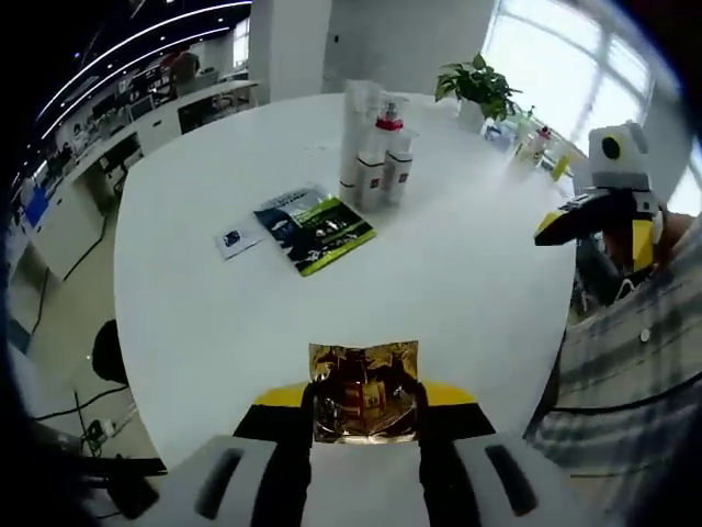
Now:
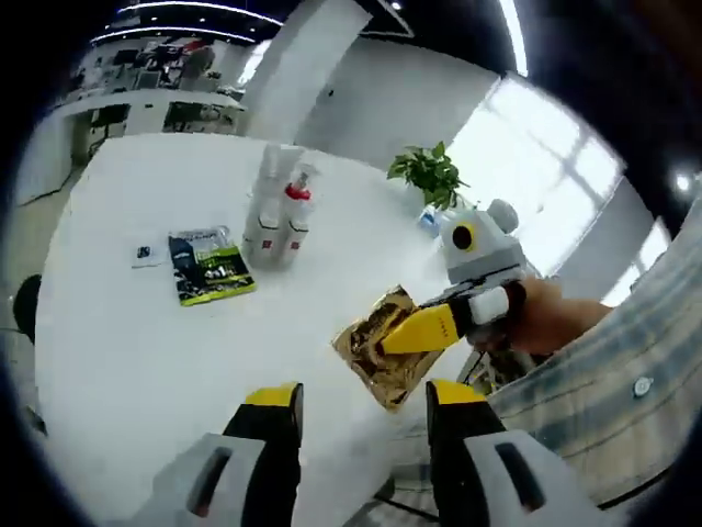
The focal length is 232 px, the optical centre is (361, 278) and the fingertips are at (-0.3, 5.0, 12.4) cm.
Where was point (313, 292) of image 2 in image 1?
[433, 222]
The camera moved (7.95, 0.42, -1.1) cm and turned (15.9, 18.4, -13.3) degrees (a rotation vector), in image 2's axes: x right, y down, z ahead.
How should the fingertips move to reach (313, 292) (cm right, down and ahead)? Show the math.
Same point in image 1: (433, 222)
Lens distortion: too large to triangulate
Depth ≈ 37.5 cm
Right of the camera ≈ -8.0 cm
Down from the camera ≈ 2.3 cm
From the fingertips = (right, down, depth) - fingertips = (-8.0, 2.3, 37.5) - (-0.3, 5.0, 12.4) = (-7.7, -2.7, 25.1) cm
Is that point where the fingertips would close? no
